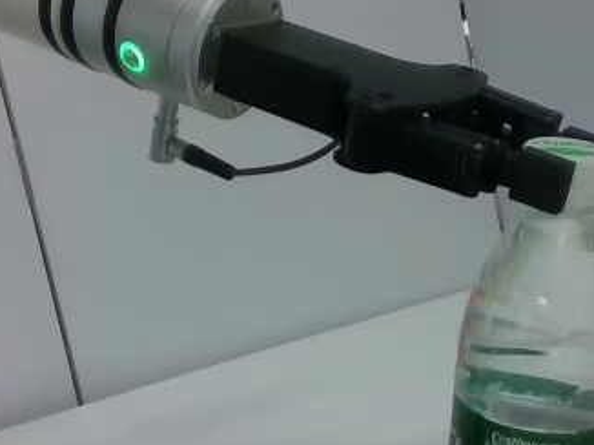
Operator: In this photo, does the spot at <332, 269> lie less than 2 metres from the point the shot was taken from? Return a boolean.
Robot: True
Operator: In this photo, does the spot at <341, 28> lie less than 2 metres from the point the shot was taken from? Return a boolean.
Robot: True
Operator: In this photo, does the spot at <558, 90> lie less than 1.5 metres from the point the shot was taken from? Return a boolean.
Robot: True
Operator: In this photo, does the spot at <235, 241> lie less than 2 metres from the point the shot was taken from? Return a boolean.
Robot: True
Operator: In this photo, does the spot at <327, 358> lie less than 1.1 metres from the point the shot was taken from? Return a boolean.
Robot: True
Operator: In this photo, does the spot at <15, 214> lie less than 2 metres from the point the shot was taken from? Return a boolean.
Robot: True
